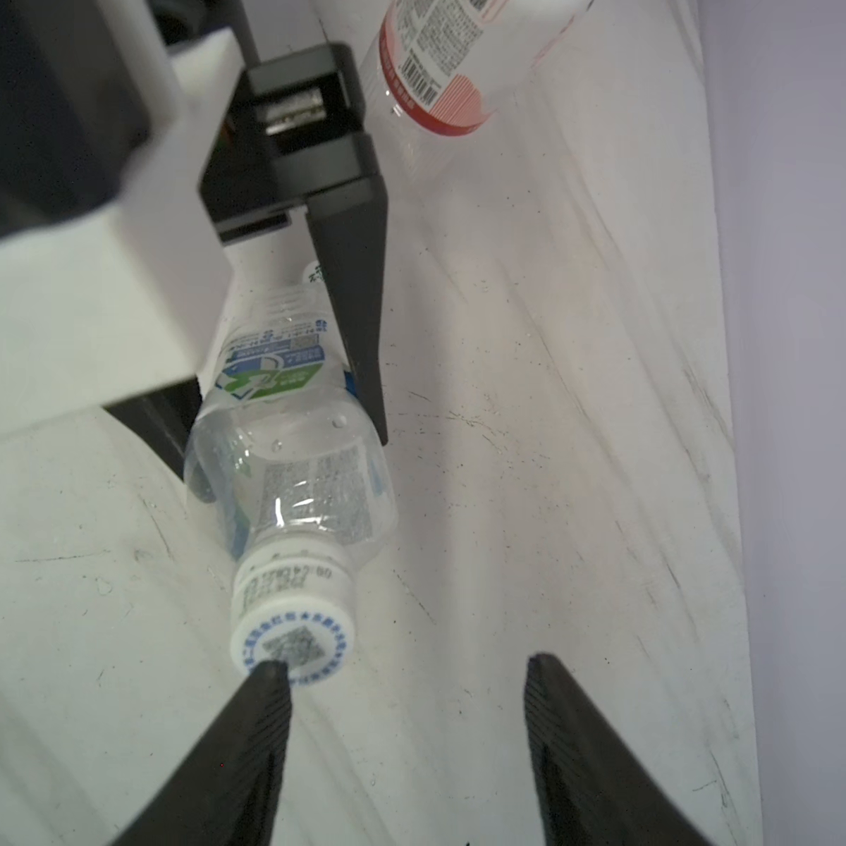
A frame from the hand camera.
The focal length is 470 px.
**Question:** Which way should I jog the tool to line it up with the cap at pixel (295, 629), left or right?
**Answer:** left

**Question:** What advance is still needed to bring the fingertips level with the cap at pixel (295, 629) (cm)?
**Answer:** approx. 1.5 cm

